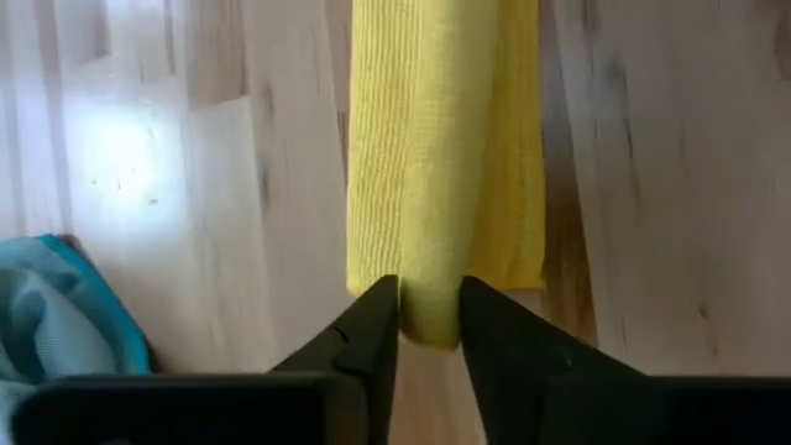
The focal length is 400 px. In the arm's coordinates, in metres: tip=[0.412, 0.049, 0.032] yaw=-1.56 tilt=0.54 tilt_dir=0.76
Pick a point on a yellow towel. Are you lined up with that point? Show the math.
Yellow towel: pixel (446, 162)
Going straight down, the gripper lands at: (435, 295)
Error right in the image ~ 0.006 m
Error up in the image ~ 0.034 m
Image right, in the arm's axes = (cos(yaw), sin(yaw)) = (cos(-1.56), sin(-1.56)) = (0.011, -1.000)
Image up, in the arm's axes = (-sin(yaw), cos(yaw)) = (1.000, 0.011)
Move = error right * image right + error up * image up = 0.006 * (0.011, -1.000) + 0.034 * (1.000, 0.011) = (0.034, -0.006) m
Goal = tip + move = (0.412, 0.049) + (0.034, -0.006) = (0.446, 0.043) m
Length of the move = sqrt(0.034**2 + (-0.006)**2) = 0.035 m
Lined up (within 0.02 m)? 0.035 >= 0.02, so no
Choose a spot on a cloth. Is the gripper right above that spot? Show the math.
Cloth: pixel (69, 333)
Going straight down, the gripper lands at: (435, 295)
Error right in the image ~ -0.196 m
Error up in the image ~ -0.032 m
Image right, in the arm's axes = (cos(yaw), sin(yaw)) = (cos(-1.56), sin(-1.56)) = (0.011, -1.000)
Image up, in the arm's axes = (-sin(yaw), cos(yaw)) = (1.000, 0.011)
Move = error right * image right + error up * image up = -0.196 * (0.011, -1.000) + (-0.032) * (1.000, 0.011) = (-0.034, 0.196) m
Goal = tip + move = (0.412, 0.049) + (-0.034, 0.196) = (0.378, 0.245) m
Length of the move = sqrt((-0.034)**2 + 0.196**2) = 0.199 m
Lined up (within 0.02 m)? 0.199 >= 0.02, so no
